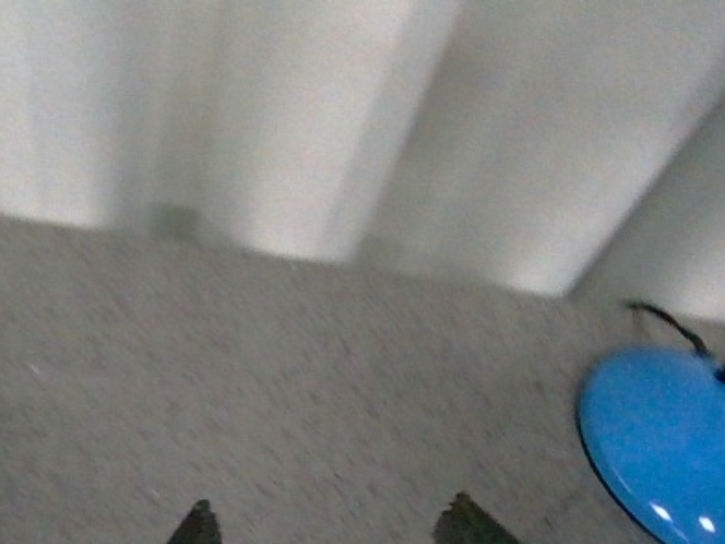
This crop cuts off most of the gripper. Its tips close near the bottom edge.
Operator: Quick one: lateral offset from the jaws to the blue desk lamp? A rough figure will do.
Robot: 22 centimetres to the right
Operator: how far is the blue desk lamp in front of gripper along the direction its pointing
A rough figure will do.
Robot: ~23 centimetres
